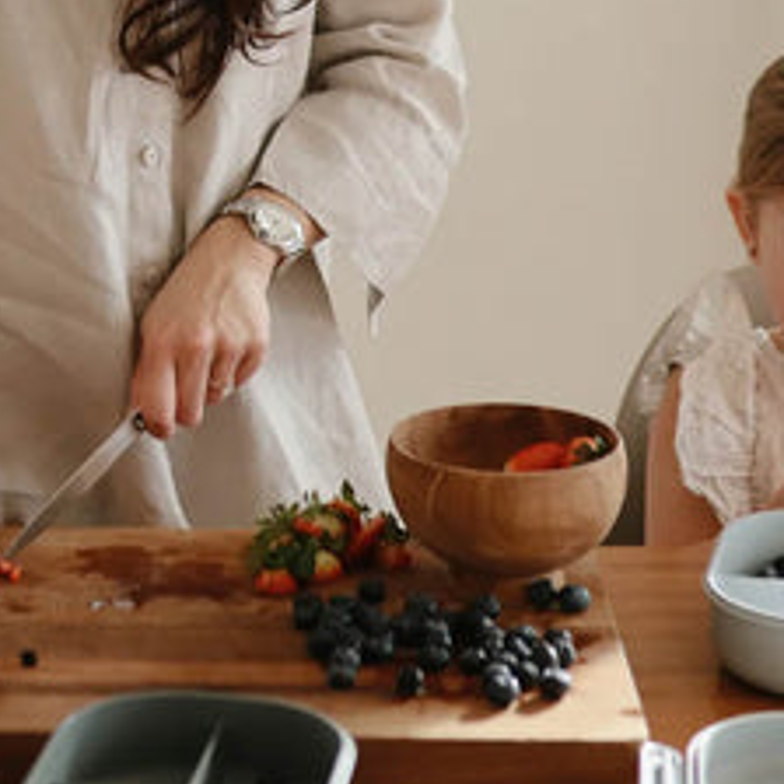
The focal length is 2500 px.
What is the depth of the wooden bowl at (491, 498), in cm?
164.2
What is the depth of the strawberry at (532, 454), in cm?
172.3
